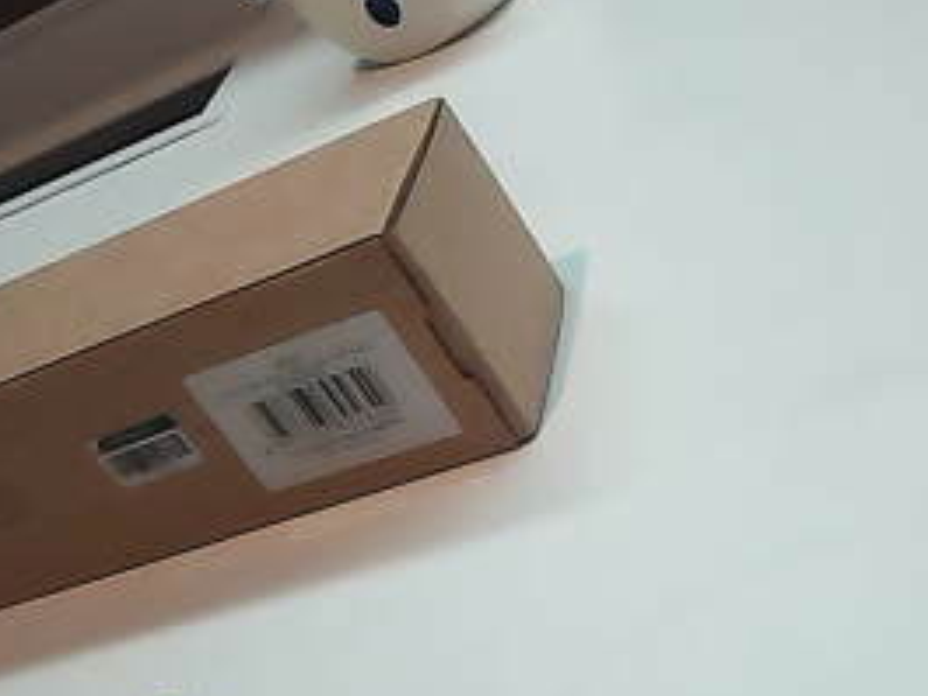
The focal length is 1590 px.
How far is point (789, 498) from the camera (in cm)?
31.9
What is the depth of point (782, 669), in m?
0.28
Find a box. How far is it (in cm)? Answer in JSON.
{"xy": [316, 337], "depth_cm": 37.5}
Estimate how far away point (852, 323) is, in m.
0.35
